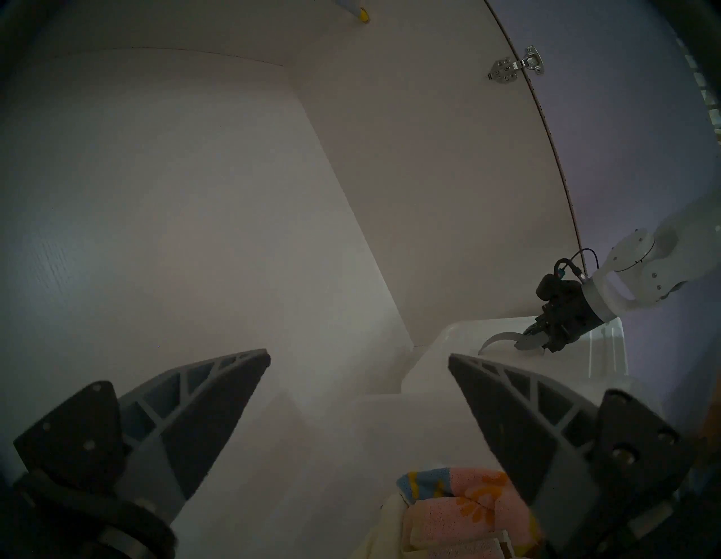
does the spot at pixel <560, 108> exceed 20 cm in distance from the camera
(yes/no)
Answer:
yes
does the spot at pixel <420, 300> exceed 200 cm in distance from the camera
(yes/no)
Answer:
no
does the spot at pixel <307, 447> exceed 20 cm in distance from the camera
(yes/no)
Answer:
yes
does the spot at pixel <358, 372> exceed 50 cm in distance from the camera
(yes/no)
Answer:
yes
